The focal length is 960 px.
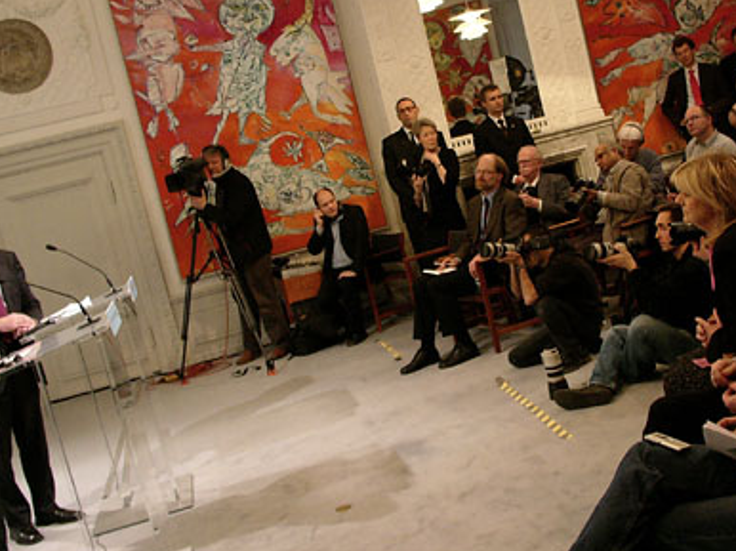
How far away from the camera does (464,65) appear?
9.18m

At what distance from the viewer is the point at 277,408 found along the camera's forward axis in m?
6.20

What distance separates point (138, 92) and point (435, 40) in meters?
2.83

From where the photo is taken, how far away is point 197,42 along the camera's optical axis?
8.42 metres

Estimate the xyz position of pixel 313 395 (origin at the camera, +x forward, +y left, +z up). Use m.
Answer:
(6.29, 0.35, -0.78)

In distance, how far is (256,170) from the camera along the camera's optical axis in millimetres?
8512

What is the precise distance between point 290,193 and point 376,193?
78 cm

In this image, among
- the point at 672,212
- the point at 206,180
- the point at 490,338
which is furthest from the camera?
the point at 206,180

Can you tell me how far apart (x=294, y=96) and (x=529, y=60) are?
7.17 ft

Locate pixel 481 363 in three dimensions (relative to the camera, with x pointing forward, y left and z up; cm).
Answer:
(594, -70, -54)

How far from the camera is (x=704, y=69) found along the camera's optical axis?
335 inches

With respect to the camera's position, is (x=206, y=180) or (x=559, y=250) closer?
(x=559, y=250)

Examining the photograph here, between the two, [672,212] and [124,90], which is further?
[124,90]

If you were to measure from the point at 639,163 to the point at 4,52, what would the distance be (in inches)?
210

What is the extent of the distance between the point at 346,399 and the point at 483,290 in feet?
3.55

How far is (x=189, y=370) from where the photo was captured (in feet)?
27.2

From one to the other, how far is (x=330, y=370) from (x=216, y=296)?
6.60 feet

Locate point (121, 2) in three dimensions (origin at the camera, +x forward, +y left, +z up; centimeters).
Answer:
(834, 210, 233)

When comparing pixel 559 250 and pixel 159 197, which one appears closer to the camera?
pixel 559 250

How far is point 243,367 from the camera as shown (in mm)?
7862

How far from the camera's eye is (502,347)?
6202 millimetres

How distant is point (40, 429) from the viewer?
480 centimetres

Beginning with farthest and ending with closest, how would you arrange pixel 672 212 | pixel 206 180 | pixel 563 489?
pixel 206 180 > pixel 672 212 > pixel 563 489
